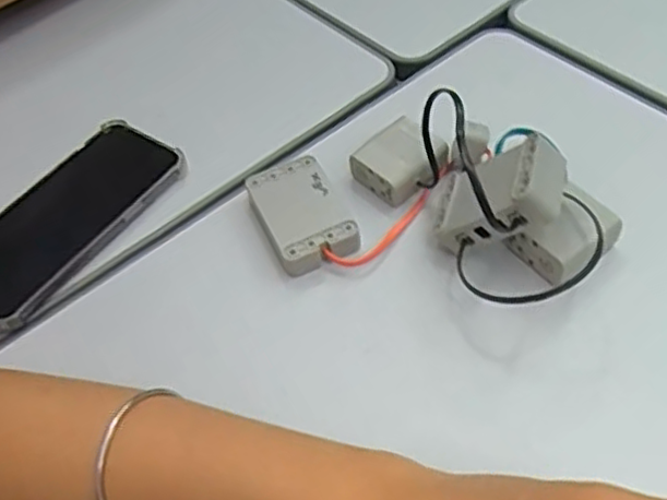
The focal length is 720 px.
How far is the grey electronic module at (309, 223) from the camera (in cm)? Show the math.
Edges: (270, 168), (320, 266)
Actual size: about 7.1 cm
Size in the image = sqrt((320 - 270)^2 + (266 - 168)^2) = 110 px
Depth = focal length * actual size / size in the image = 720 * 7.1 / 110 = 46.5 cm
